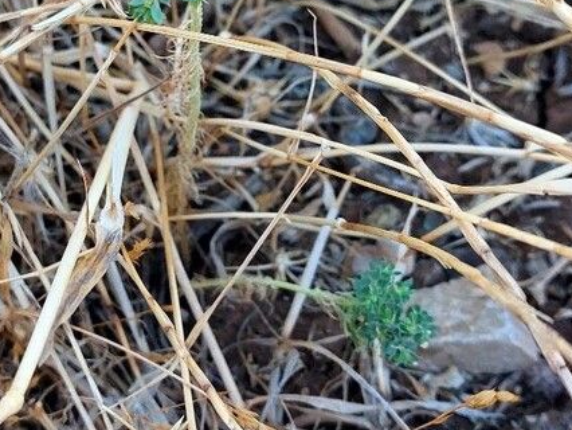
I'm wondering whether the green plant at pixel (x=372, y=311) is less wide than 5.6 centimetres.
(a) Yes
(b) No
(a) Yes
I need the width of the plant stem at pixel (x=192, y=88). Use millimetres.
4 millimetres.
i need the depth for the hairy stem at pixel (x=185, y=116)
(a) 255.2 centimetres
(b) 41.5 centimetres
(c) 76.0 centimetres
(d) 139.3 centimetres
(b) 41.5 centimetres
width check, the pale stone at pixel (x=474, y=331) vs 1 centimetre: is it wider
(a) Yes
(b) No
(a) Yes
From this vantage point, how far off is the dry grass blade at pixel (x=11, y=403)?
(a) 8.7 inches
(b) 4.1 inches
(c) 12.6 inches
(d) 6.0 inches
(c) 12.6 inches
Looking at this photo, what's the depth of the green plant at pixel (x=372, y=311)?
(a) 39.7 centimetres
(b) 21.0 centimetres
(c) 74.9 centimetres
(a) 39.7 centimetres
